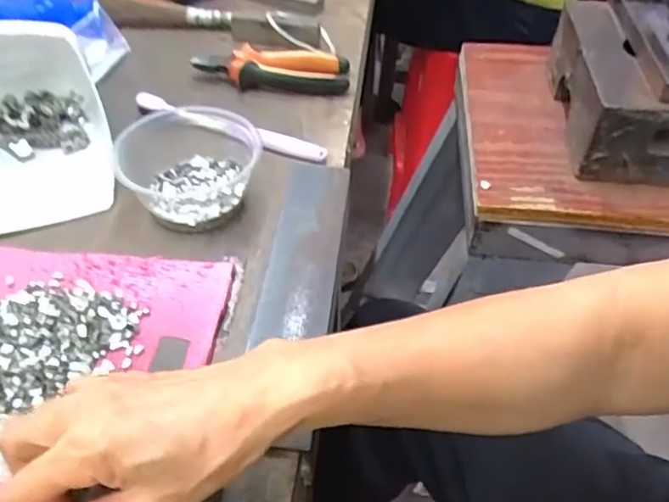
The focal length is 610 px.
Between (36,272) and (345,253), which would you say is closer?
(36,272)

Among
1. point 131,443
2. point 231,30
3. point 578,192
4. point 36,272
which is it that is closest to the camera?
point 131,443

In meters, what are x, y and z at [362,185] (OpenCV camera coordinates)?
(0.071, -0.169, 1.554)

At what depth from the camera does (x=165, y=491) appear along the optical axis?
0.855 feet

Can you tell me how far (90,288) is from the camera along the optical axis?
15.79 inches

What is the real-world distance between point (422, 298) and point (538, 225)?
59.6 centimetres

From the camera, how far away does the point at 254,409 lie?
0.27 meters

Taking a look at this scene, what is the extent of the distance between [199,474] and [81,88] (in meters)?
0.42

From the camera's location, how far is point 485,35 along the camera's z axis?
3.894 ft

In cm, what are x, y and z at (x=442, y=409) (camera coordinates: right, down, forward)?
(5.6, 8.2, 31.4)

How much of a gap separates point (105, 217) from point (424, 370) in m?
0.29

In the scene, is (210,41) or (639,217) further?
(210,41)

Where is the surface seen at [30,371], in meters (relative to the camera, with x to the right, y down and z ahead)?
(-0.177, 0.070, 0.352)

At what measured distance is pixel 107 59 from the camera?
2.037ft

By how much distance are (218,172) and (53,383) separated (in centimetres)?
20.6

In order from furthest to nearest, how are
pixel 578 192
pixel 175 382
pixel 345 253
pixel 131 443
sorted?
pixel 345 253, pixel 578 192, pixel 175 382, pixel 131 443

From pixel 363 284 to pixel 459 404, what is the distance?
78.8cm

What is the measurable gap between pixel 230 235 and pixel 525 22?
0.92 meters

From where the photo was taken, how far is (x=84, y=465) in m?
0.25

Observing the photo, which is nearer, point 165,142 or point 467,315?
point 467,315

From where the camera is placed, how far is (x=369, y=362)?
29.7 cm

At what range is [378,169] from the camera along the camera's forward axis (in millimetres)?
1625

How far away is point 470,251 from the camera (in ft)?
1.90
